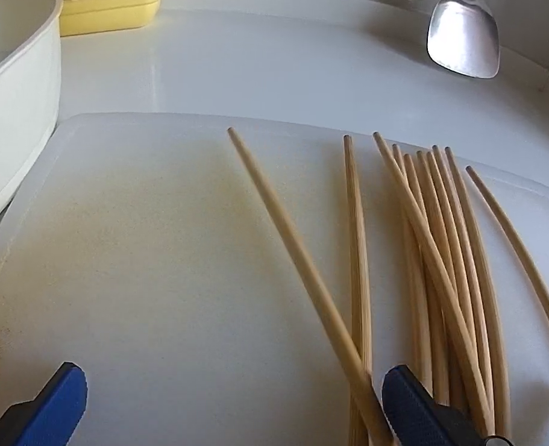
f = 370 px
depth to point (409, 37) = 39 cm
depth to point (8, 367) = 10 cm
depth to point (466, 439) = 7 cm
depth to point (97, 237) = 14 cm
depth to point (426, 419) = 8 cm
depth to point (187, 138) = 19 cm
